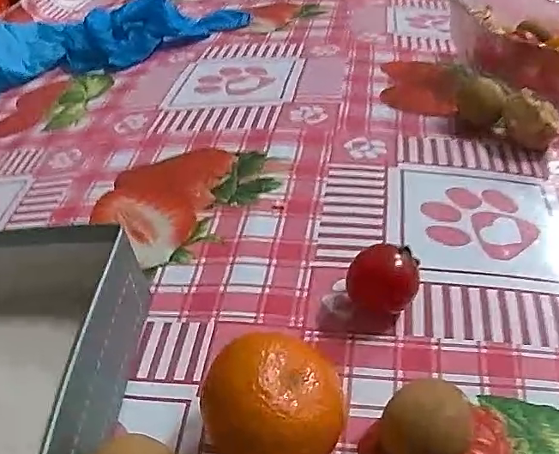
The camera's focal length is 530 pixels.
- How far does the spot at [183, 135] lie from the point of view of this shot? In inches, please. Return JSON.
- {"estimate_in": 10.7}
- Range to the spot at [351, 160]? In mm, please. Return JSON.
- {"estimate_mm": 240}
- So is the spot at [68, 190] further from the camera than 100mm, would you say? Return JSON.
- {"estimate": true}
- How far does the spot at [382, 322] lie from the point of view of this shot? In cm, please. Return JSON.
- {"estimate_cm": 16.9}
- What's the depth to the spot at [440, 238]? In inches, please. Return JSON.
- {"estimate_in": 7.8}
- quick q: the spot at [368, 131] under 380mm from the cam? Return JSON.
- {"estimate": true}
